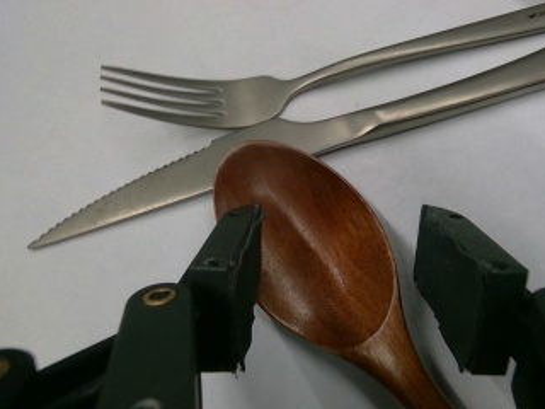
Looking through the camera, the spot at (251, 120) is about 137mm away.
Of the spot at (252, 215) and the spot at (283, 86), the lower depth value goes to the spot at (252, 215).
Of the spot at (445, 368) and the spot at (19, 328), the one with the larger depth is the spot at (19, 328).
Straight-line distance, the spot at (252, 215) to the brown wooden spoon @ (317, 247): 18mm.
